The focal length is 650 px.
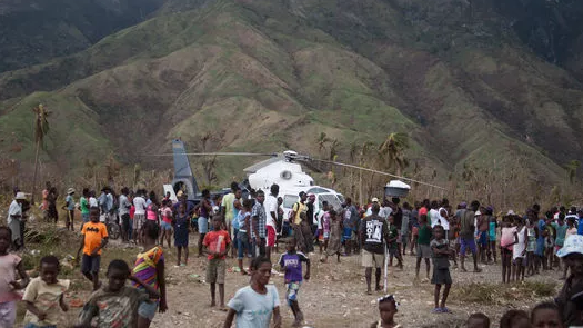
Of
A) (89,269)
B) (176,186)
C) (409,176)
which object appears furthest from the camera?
(409,176)

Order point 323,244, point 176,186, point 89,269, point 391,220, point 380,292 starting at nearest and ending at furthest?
1. point 89,269
2. point 380,292
3. point 391,220
4. point 323,244
5. point 176,186

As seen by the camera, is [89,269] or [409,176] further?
[409,176]

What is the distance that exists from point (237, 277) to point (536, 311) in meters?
10.2

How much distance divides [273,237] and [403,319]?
460cm

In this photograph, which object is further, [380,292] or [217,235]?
[380,292]

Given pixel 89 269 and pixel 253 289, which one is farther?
pixel 89 269

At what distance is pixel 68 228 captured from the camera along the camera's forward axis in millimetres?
18951

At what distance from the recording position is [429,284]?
46.1 ft

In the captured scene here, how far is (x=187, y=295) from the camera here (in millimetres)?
11909

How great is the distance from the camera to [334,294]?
12488 mm

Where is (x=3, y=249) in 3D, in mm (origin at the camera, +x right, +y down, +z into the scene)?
(-3023, 899, 6832)

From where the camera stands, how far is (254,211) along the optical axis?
44.9 feet

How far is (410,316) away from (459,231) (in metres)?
6.75

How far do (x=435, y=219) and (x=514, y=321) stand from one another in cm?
1170

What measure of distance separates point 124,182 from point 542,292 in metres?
34.3

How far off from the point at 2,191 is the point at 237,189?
2346 centimetres

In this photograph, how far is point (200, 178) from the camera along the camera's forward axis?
234ft

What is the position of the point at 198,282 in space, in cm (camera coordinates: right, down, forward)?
(-190, 242, 1323)

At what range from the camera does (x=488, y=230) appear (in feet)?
57.9

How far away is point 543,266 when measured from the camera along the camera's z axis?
57.1 feet

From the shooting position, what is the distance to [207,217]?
16.9 metres

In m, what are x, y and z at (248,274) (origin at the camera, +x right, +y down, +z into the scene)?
(-0.94, 2.40, 14.18)
